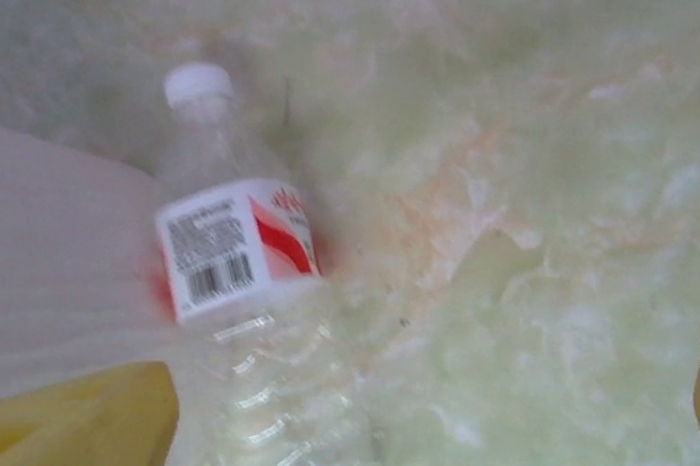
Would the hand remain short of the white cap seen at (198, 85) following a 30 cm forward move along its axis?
No
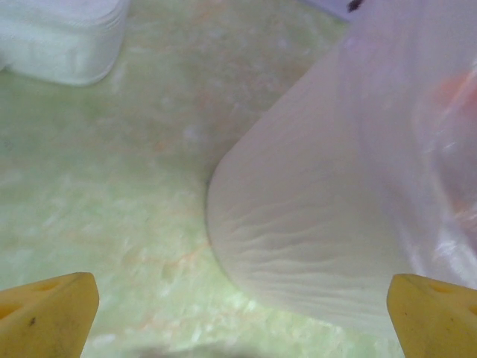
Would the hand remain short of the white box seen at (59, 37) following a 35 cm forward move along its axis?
No
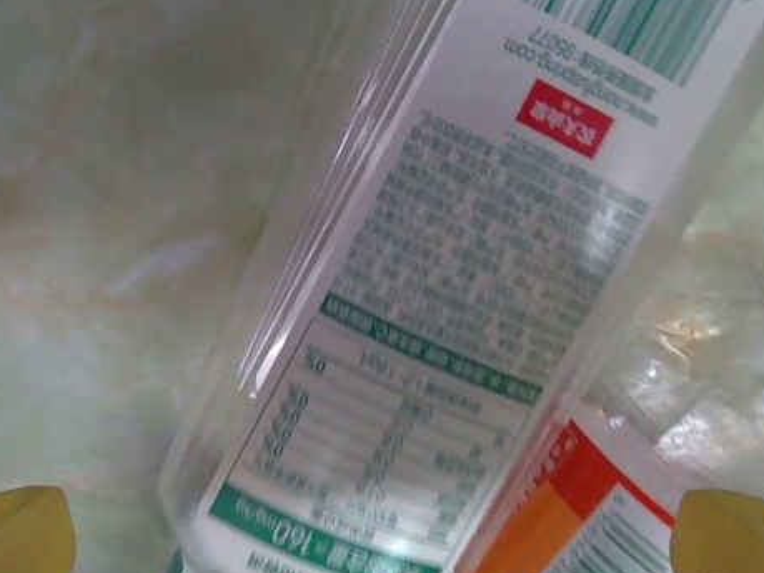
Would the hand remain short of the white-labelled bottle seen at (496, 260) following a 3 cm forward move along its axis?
No
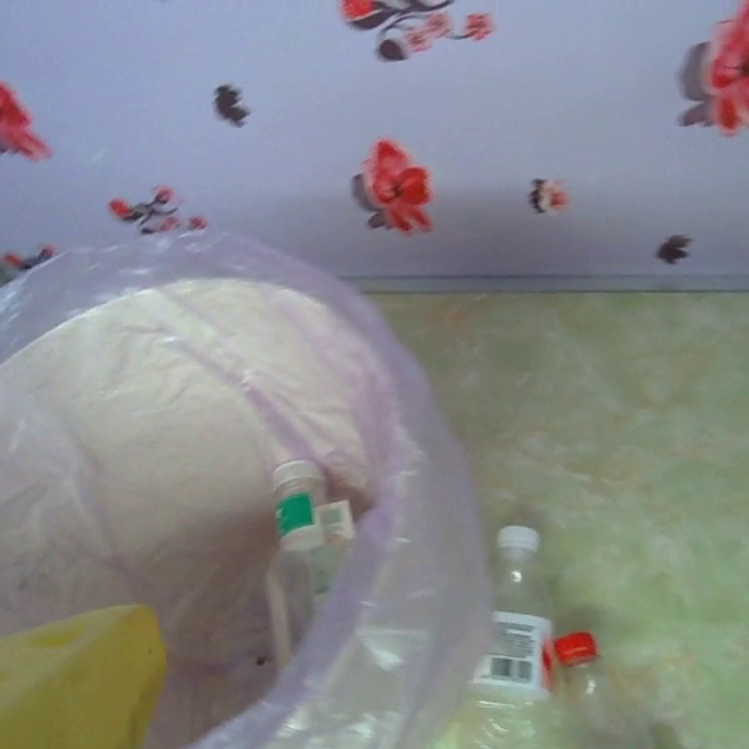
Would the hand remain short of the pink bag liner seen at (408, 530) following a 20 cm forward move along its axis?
No
